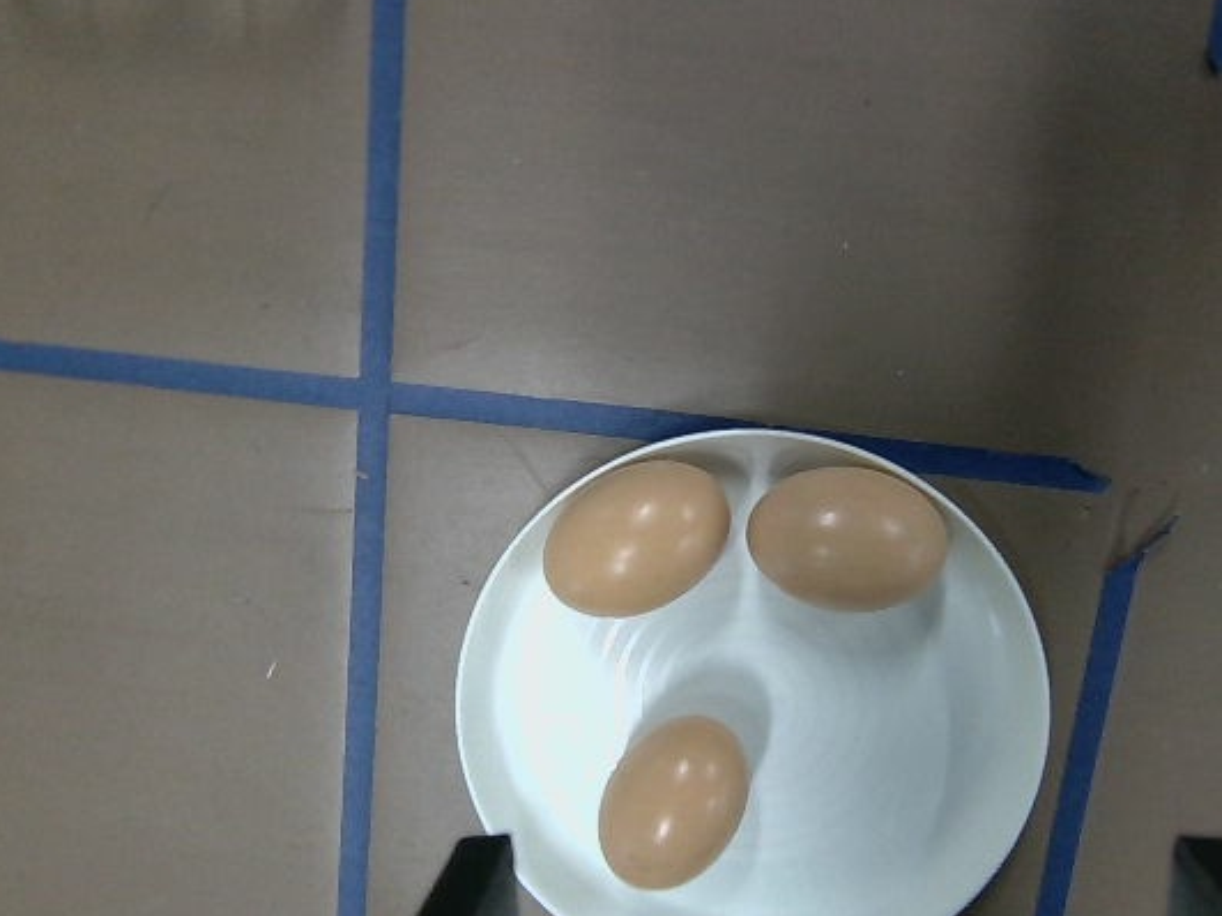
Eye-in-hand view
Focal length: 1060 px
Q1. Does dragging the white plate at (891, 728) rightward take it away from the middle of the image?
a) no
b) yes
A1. b) yes

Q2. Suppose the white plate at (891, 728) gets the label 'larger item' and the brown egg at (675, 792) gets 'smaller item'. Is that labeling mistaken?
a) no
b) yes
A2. a) no

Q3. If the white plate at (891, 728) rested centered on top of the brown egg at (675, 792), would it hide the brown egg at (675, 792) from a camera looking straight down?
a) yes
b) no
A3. a) yes

